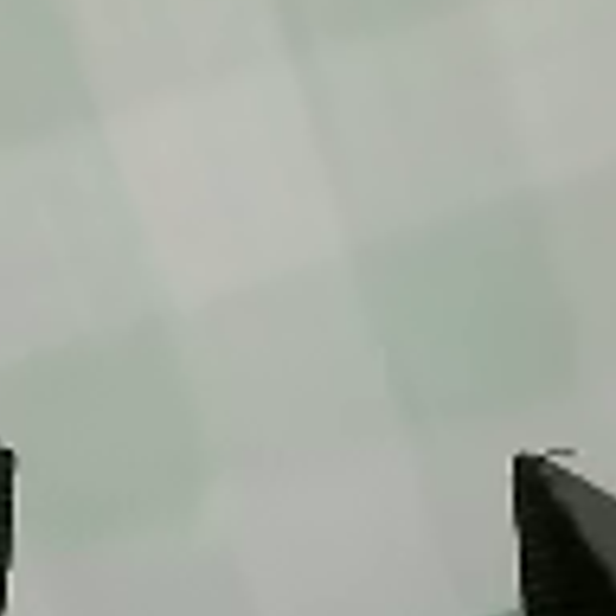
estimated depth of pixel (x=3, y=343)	30.7 centimeters
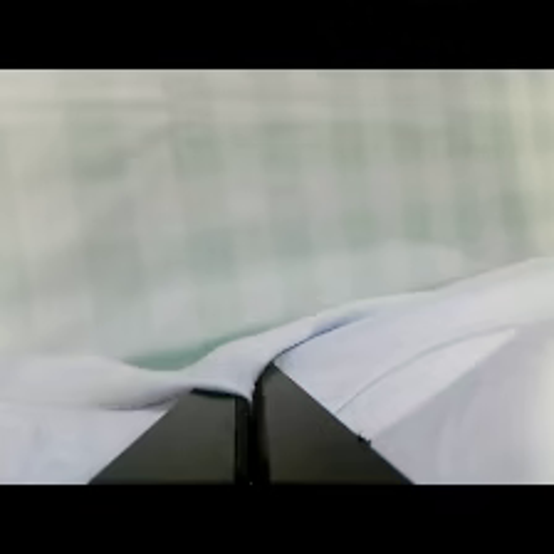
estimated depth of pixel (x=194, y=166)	44.4 centimeters
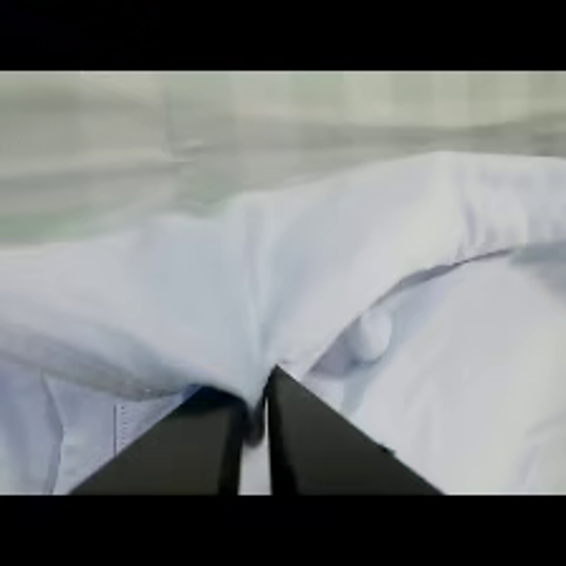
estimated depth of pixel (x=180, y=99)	27.1 centimeters
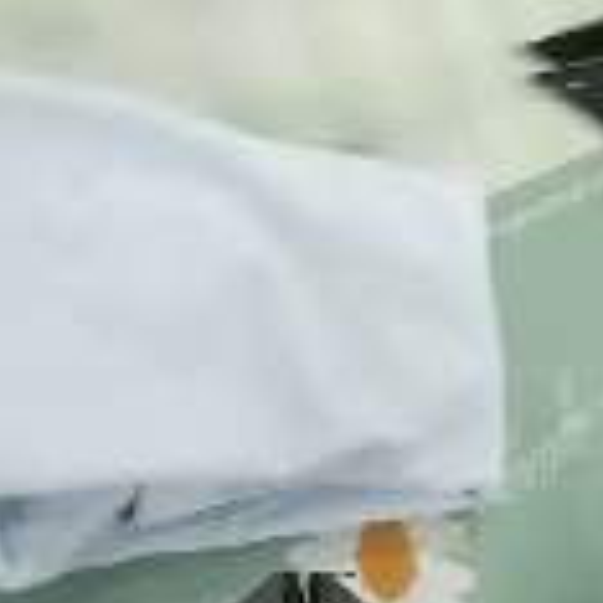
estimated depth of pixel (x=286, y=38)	57.1 centimeters
